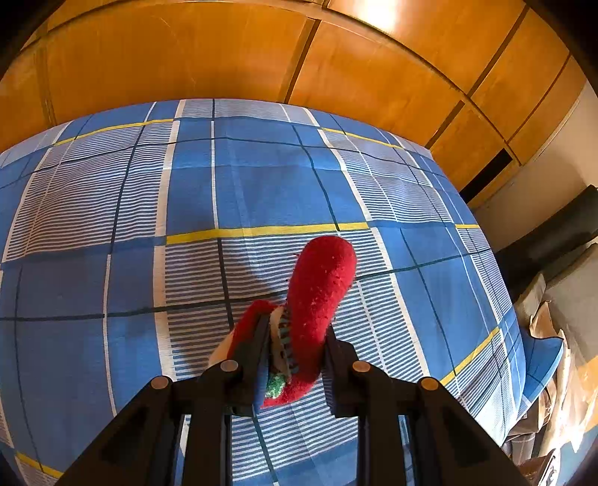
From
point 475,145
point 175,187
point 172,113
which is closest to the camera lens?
point 175,187

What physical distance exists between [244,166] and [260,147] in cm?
3.6

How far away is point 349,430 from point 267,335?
8.7cm

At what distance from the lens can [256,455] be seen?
0.091 metres

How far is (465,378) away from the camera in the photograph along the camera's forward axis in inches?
5.99

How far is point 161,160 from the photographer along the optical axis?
162 mm

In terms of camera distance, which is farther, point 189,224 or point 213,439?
point 189,224

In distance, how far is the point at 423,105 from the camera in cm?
33.1

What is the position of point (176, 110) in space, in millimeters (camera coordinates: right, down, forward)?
(-138, -178, 202)

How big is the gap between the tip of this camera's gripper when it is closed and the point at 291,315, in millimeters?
38

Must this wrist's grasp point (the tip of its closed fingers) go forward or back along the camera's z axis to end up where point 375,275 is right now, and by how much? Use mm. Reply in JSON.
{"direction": "forward", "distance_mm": 46}

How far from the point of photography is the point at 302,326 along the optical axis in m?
0.091

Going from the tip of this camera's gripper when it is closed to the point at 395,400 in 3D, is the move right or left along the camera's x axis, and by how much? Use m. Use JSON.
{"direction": "right", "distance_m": 0.033}

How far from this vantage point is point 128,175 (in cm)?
14.6

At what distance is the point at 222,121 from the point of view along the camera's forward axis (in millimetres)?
211

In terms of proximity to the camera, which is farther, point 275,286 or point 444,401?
point 275,286

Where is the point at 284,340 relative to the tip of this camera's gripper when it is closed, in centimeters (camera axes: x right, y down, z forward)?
(-0.5, -0.3, -3.6)

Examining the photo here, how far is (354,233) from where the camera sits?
189 millimetres

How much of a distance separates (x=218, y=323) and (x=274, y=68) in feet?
1.074

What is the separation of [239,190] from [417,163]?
31.1 cm

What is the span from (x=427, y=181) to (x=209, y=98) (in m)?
0.349

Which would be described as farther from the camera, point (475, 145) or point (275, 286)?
point (475, 145)

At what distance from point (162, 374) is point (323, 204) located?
0.571 feet

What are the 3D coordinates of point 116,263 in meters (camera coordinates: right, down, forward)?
(-0.114, 0.001, 0.116)

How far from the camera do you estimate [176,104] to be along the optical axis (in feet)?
0.683

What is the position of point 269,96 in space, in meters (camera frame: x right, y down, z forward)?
(-0.037, -0.248, 0.280)

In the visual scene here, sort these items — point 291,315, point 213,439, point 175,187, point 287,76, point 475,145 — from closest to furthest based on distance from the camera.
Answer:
1. point 213,439
2. point 291,315
3. point 175,187
4. point 287,76
5. point 475,145
